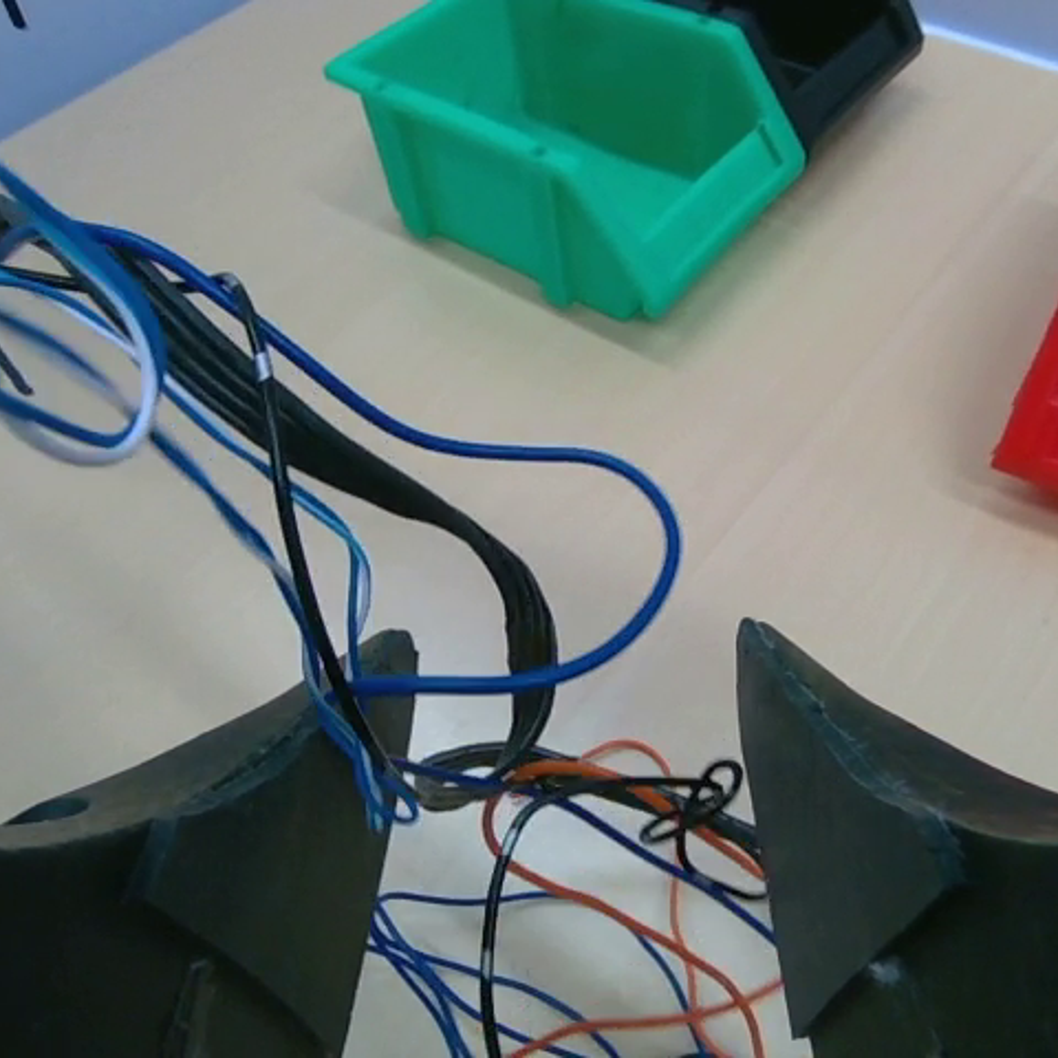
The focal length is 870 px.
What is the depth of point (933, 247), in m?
0.402
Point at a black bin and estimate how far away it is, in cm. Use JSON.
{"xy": [867, 42], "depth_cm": 42.6}
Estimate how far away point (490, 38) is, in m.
0.433
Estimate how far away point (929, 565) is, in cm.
31.1
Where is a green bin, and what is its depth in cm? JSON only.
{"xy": [519, 104], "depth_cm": 47.0}
